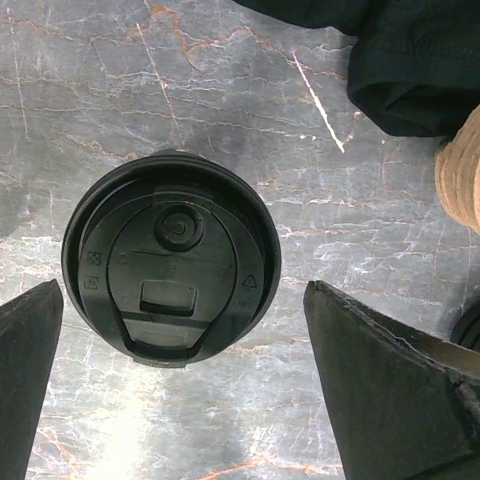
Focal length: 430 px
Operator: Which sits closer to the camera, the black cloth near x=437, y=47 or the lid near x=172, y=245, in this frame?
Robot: the lid
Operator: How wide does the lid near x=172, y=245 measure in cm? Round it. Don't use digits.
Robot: eight centimetres
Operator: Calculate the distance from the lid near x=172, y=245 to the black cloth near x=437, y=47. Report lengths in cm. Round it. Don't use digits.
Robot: sixteen centimetres
